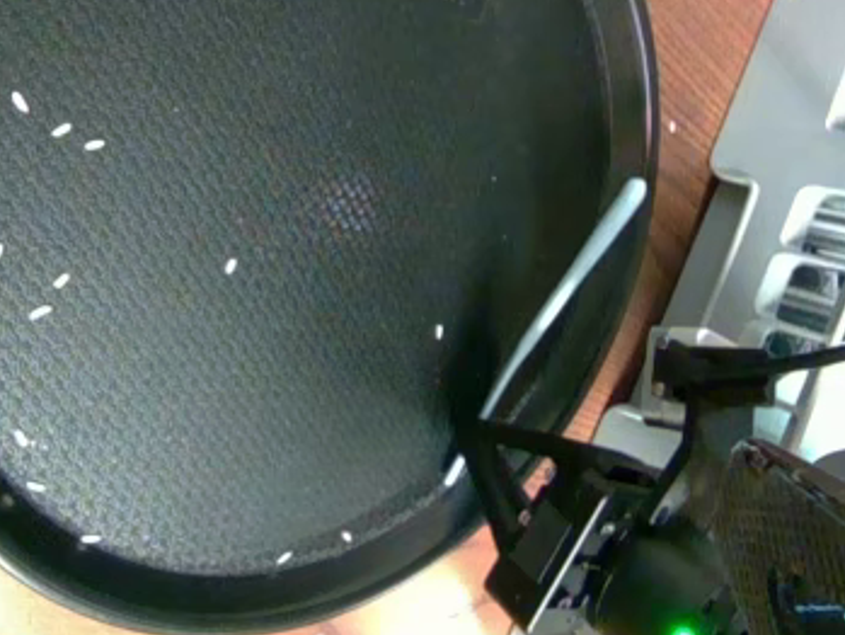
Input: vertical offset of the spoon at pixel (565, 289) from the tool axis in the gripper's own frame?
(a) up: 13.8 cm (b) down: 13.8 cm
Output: (b) down: 13.8 cm
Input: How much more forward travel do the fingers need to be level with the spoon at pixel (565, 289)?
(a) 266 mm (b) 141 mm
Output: (a) 266 mm
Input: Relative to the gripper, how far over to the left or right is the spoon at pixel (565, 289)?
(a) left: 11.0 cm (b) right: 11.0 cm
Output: (b) right: 11.0 cm
